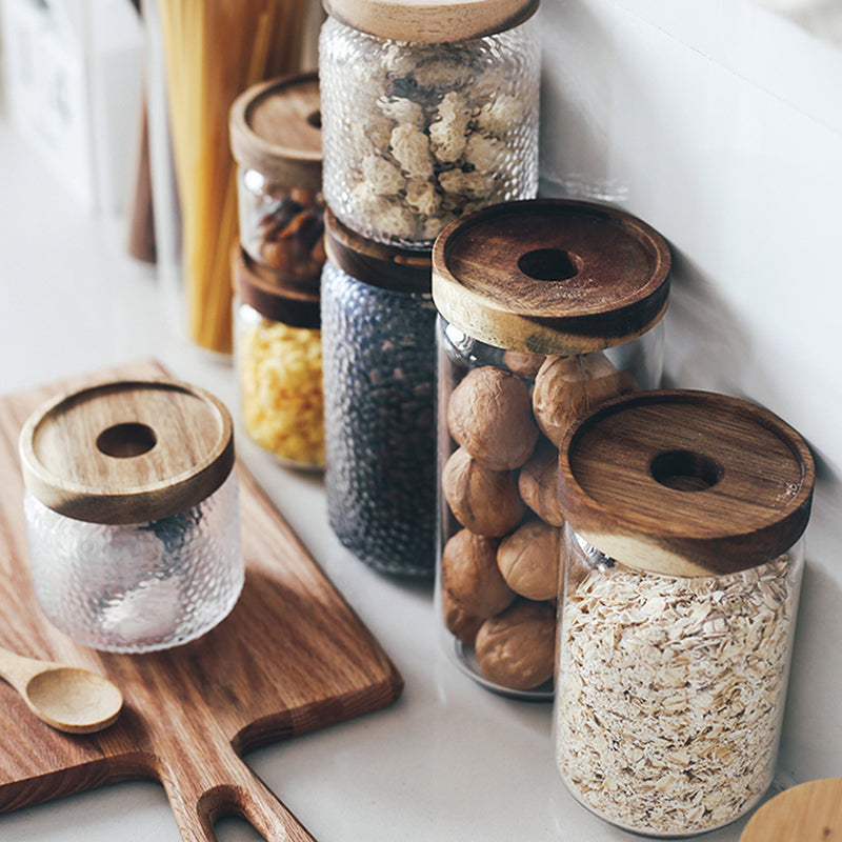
Q: How far off is the wooden lid at pixel <685, 482> from the short glass canister at pixel <521, 401>?
A: The Euclidean distance from the short glass canister at pixel <521, 401> to the wooden lid at pixel <685, 482> measures 7.9 cm.
Q: How far from the camera would you say the wooden lid at pixel <685, 482> is?
A: The camera is separated from the wooden lid at pixel <685, 482> by 76.0 cm.
Q: Distance of the short glass canister at pixel <521, 401> from the lens?
A: The short glass canister at pixel <521, 401> sits 79.7 cm from the camera.
Q: Give the depth of point <481, 703> relative to the camera.
A: As far as I can tell, point <481, 703> is 87.1 cm from the camera.
Q: dist point <414, 236> to point <481, 111>?
A: The distance from point <414, 236> to point <481, 111> is 6.2 cm.
Q: What's the depth of point <714, 365> in this frame?
A: Measured from the camera, point <714, 365> is 81.5 cm away.
